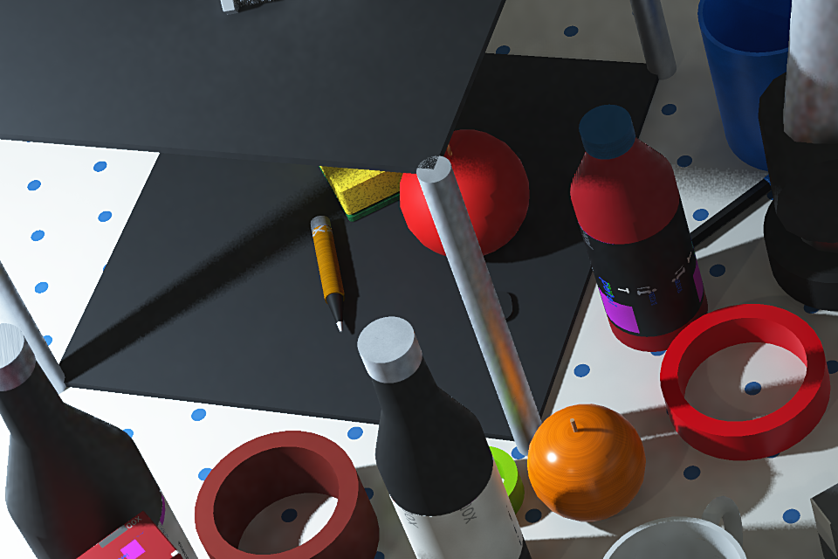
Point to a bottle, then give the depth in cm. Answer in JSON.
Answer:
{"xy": [435, 456], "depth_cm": 142.4}

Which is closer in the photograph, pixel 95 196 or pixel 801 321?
pixel 801 321

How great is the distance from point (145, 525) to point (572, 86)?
1.713ft

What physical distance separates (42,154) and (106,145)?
38.0cm

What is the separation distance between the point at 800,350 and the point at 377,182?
1.010 feet

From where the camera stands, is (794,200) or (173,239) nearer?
(794,200)

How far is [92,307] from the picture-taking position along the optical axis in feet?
5.789

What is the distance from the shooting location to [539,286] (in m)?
1.683

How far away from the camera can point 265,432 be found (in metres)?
1.668

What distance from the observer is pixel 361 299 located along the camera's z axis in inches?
67.39

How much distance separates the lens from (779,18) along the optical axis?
1.711 meters

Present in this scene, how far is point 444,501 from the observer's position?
1.443m

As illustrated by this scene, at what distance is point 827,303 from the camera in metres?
1.611

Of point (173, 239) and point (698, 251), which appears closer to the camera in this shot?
point (698, 251)

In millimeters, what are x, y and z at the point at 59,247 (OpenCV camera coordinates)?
(-240, -21, 1814)

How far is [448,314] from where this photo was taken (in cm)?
168.6

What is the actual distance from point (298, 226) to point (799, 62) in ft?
1.316

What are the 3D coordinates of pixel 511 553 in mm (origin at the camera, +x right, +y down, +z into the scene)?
(52, 152, 1504)
